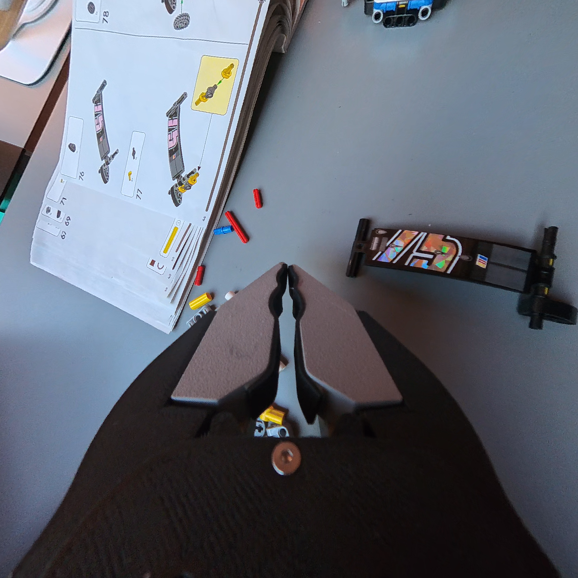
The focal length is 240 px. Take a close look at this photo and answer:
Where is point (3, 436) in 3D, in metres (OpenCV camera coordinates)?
(-0.264, 0.136, 0.224)

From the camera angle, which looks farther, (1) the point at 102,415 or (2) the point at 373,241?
(1) the point at 102,415

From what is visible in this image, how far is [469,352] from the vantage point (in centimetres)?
14.2

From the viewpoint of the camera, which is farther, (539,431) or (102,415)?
(102,415)

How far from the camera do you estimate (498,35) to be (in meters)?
0.16

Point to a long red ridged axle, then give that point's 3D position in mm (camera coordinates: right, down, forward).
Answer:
(236, 226), at (-41, -48, 188)

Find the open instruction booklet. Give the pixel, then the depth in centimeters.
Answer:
(140,140), 20.9 centimeters

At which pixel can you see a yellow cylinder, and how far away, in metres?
[200,300], 0.184 metres

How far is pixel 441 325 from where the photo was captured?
0.483 feet

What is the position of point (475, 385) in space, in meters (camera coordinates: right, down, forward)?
(0.107, 0.055, 0.139)

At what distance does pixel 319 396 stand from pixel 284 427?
0.10m

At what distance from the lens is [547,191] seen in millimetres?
143

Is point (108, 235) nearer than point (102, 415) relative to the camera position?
No

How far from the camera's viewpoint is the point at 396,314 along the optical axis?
0.15 m

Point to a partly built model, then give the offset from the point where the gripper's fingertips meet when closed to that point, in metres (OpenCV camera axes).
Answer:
(400, 12), offset (0.080, -0.183, 0.021)

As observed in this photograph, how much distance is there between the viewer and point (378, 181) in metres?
0.17

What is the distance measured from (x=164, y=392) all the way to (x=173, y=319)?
13.8cm

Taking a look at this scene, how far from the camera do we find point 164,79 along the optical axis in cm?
19.6

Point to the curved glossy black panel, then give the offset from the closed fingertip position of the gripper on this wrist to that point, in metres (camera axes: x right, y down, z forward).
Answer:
(444, 254), offset (0.087, -0.004, -0.017)

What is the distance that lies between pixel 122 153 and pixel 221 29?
12.8 cm

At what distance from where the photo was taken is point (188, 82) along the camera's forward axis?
189 millimetres

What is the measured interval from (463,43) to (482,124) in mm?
64
